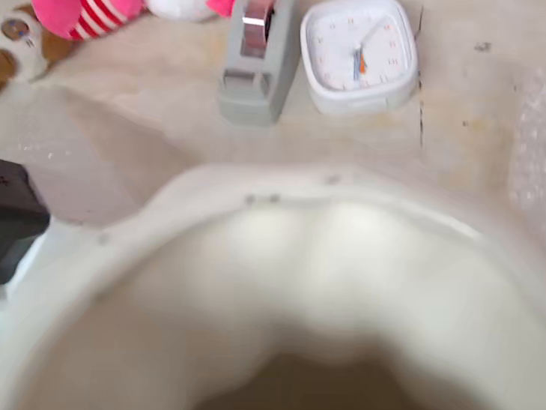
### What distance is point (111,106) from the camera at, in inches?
18.7

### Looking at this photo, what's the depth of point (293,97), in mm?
443

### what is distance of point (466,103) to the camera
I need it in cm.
41.4

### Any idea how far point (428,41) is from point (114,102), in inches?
11.7

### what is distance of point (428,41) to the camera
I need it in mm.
451

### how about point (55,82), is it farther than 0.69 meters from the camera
nope

